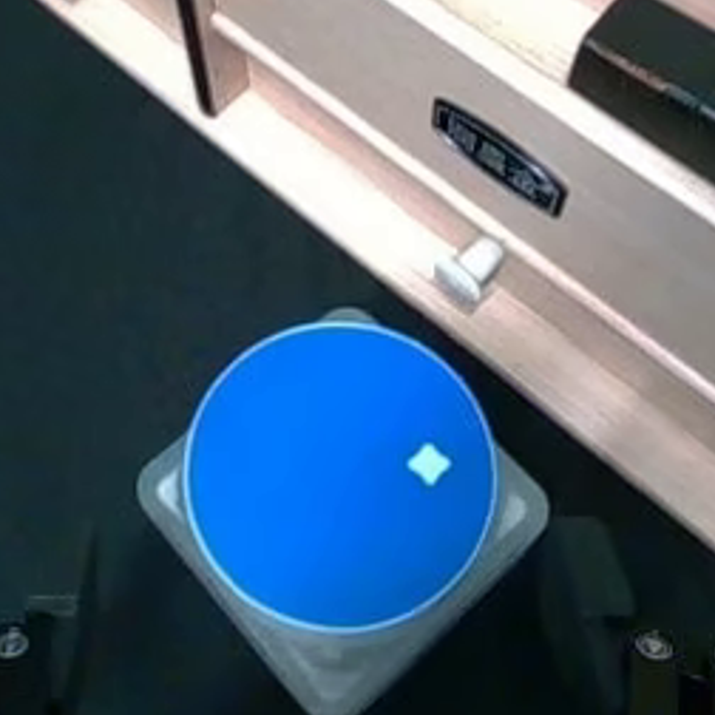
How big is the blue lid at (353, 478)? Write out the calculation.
True size ≈ 5.3 cm
Edge pixels: (185, 478), (495, 478)
Size in pixels = 495 - 185 = 310 px
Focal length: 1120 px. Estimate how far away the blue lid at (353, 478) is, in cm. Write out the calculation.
Distance = focal length * true size / size in pixels = 1120 * 5.3 / 310 = 19.1 cm
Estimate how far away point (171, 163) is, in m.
0.29
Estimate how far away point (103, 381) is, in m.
0.26
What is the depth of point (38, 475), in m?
0.25
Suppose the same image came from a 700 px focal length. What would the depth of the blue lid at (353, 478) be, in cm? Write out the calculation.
Distance = focal length * true size / size in pixels = 700 * 5.3 / 310 = 12.0 cm
